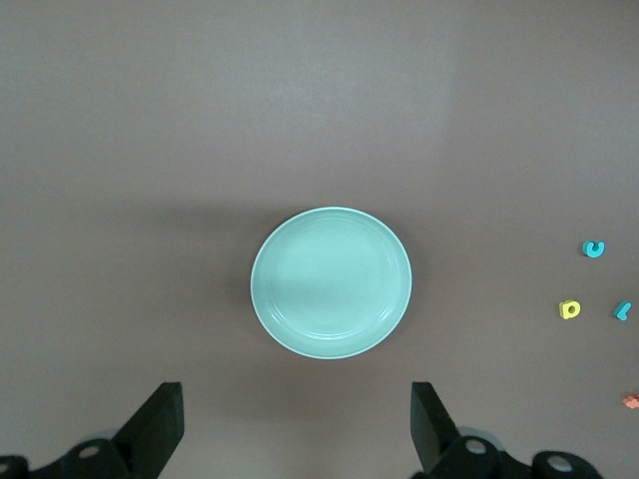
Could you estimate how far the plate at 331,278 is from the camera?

Approximately 49.6 centimetres

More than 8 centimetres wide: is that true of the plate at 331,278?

Yes

